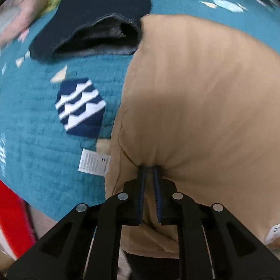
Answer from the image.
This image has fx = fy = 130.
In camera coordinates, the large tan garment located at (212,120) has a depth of 0.11 meters.
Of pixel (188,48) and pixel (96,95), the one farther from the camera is pixel (96,95).
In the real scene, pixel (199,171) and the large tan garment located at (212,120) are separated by 0.05 meters, point to point.
